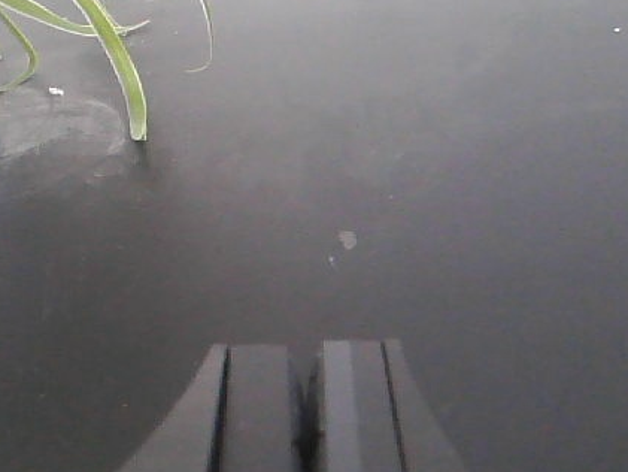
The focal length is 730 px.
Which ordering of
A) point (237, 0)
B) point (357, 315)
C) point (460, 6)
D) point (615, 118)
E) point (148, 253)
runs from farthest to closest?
point (237, 0) → point (460, 6) → point (615, 118) → point (148, 253) → point (357, 315)

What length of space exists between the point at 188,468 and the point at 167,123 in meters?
0.406

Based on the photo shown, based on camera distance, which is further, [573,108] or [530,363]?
[573,108]

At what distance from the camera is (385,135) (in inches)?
16.69

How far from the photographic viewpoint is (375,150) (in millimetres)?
414

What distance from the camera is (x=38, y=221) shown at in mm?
400

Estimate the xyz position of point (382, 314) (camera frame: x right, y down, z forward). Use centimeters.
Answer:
(2.9, 3.3, 31.2)

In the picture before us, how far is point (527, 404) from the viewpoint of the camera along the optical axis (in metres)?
0.268

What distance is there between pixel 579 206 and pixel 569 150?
0.049m

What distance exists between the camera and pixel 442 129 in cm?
42.2

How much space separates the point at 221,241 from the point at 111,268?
0.056 meters

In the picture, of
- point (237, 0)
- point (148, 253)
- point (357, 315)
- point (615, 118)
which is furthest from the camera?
point (237, 0)

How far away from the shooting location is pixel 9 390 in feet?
1.007

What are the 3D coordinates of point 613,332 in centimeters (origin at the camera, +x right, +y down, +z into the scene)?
(11.7, 3.7, 28.8)

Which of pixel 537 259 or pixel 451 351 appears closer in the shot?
pixel 451 351

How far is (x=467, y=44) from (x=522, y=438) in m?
0.322

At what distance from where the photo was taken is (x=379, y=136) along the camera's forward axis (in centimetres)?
42.4

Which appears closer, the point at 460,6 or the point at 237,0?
the point at 460,6

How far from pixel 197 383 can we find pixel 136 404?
0.199m

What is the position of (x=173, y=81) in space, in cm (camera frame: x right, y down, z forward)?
(-10.0, -11.1, 52.0)

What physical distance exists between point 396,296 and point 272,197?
0.103 m

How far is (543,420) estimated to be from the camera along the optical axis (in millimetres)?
262

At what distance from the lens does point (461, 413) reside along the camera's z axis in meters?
0.269
